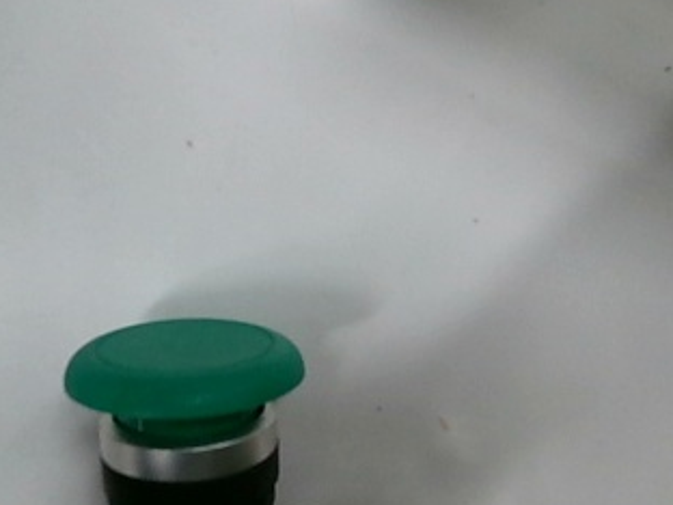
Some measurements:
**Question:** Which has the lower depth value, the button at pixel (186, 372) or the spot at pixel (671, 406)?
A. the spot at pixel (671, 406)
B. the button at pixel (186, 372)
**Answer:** B

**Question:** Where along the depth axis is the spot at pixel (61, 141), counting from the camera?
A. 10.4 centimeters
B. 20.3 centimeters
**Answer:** B

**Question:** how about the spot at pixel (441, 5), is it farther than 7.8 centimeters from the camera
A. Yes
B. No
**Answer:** A

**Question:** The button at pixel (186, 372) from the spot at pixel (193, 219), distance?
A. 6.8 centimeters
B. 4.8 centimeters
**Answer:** A

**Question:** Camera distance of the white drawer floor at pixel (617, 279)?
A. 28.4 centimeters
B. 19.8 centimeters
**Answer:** B

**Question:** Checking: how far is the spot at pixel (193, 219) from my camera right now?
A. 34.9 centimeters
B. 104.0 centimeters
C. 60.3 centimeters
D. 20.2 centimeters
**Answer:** D

